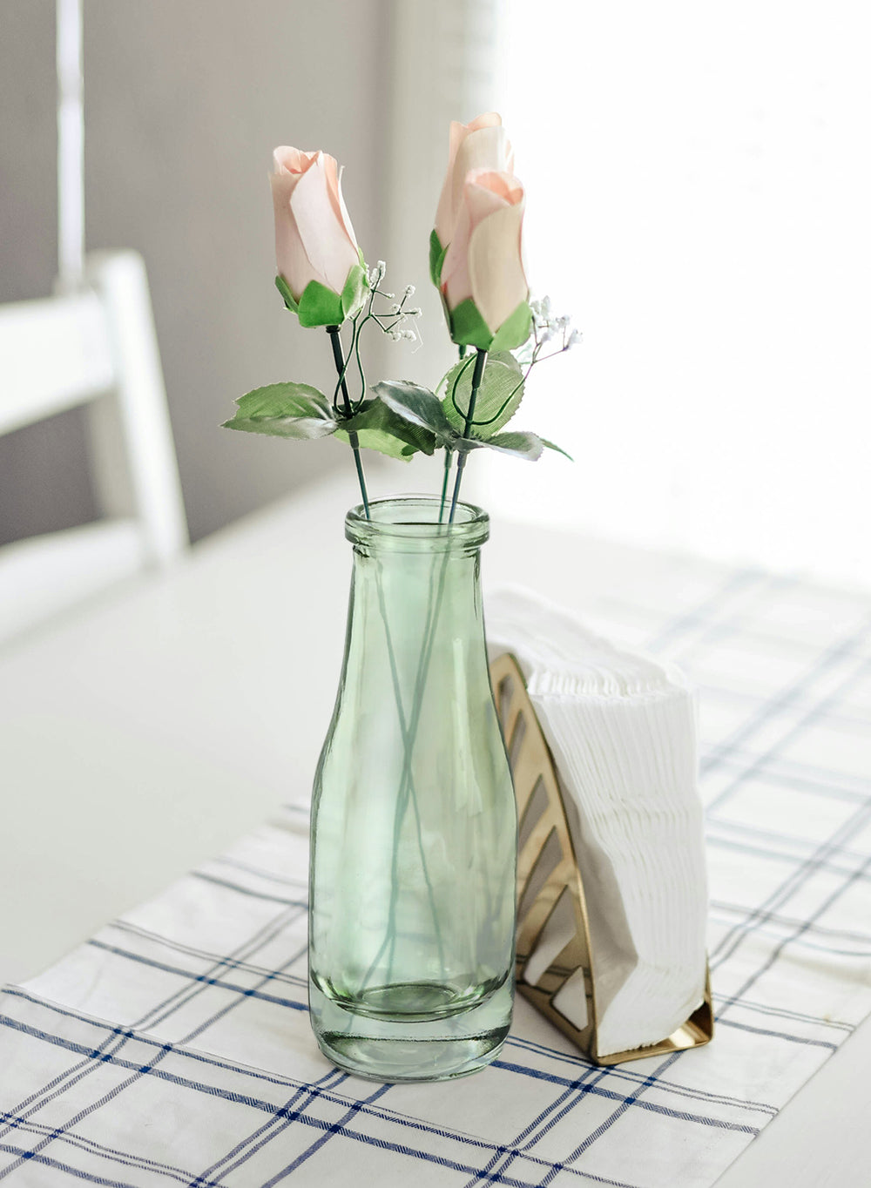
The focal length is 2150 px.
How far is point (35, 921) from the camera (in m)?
0.86
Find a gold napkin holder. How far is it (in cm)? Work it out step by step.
Location: (557, 884)
Edge pixels: (489, 666), (618, 1063)
Apparent size = √((618 − 489)² + (1063 − 666)²) = 417 px
Physical size ≈ 15.4 cm
Distance = focal length × physical size / apparent size = 2150 × 15.4 / 417 = 79.4 cm
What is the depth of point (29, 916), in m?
0.86
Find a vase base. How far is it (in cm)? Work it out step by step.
Location: (413, 1040)
Edge pixels: (317, 1042), (503, 1040)
Apparent size = √((503 − 317)² + (1042 − 1040)²) = 186 px
Physical size ≈ 6.5 cm
Distance = focal length × physical size / apparent size = 2150 × 6.5 / 186 = 75.1 cm
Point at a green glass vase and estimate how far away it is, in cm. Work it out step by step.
Location: (414, 814)
Edge pixels: (408, 1080), (418, 500)
Apparent size = √((418 − 408)² + (1080 − 500)²) = 580 px
Physical size ≈ 19.8 cm
Distance = focal length × physical size / apparent size = 2150 × 19.8 / 580 = 73.4 cm
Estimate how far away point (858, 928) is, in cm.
87.7
